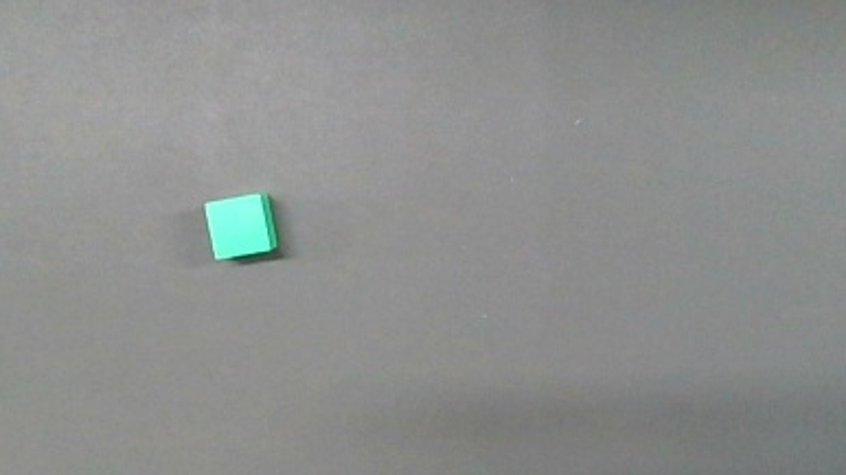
Operator: For a 1.9 centimetres opening, is the green cube narrow enough? Reply YES or NO.
Robot: NO
Operator: What's the depth to the green cube?
Robot: 52.8 centimetres
